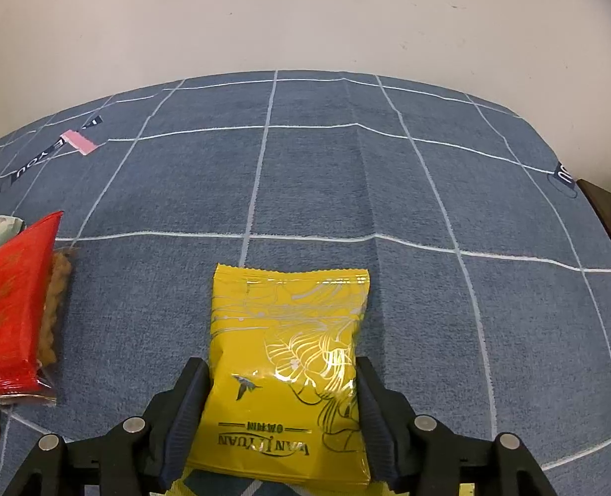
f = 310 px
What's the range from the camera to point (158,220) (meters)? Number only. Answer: 0.177
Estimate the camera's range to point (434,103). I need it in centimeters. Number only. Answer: 30.5
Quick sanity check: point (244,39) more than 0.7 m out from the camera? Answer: nope
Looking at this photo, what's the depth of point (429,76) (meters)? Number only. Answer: 0.340
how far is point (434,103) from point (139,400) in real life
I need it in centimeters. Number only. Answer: 38.0
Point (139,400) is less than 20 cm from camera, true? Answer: yep
